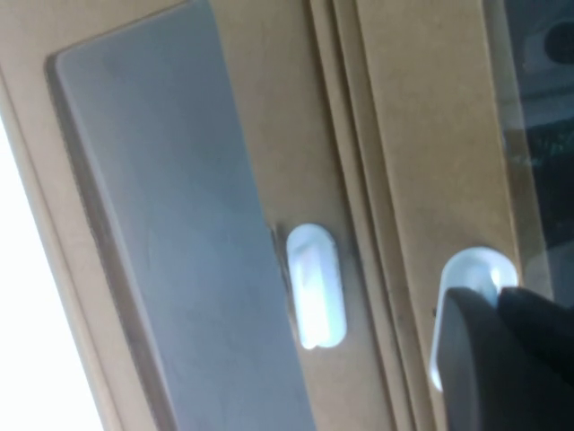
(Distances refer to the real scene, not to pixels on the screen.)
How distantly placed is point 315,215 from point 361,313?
1.23 inches

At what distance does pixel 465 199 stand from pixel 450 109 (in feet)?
0.075

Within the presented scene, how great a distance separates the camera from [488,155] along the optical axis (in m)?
0.133

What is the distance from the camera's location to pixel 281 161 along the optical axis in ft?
0.514

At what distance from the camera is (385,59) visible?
0.136 m

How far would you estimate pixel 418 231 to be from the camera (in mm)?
143

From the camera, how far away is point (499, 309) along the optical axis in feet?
0.365

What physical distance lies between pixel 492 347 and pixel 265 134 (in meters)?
0.091

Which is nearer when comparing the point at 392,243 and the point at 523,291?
the point at 523,291

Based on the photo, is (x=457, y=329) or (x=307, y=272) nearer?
(x=457, y=329)

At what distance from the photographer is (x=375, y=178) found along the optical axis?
14.5 centimetres

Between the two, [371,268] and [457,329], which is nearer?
[457,329]

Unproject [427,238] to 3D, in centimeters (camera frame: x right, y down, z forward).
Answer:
(3.9, 0.4, 14.2)

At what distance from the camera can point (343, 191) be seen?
15.2cm

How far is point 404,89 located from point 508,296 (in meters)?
0.057

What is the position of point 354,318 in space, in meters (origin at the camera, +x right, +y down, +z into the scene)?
(0.022, 0.028, 0.157)

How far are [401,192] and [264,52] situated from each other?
2.13 inches

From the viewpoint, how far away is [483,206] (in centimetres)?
13.6

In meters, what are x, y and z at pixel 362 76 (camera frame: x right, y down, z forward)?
(0.021, -0.037, 0.139)

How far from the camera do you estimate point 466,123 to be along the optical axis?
0.133 meters

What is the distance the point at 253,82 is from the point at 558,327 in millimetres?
100
